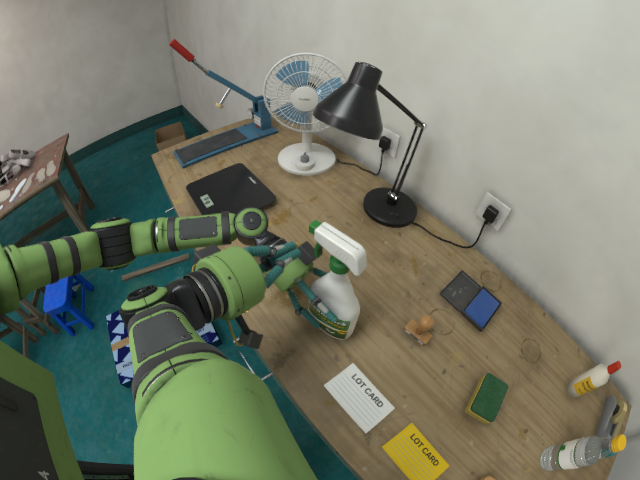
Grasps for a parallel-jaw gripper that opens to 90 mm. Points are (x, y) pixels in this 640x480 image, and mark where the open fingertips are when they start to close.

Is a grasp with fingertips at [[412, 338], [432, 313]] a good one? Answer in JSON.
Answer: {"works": true}

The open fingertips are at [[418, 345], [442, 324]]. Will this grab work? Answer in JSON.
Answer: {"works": false, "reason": "slips"}

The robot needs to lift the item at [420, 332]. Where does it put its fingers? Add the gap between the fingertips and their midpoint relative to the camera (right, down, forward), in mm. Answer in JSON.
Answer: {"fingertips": [[412, 314], [436, 335]], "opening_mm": 71, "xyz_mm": [216, 176, 540]}

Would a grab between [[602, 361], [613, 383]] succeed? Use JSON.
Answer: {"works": true}

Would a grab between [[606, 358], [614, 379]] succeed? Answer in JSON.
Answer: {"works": true}

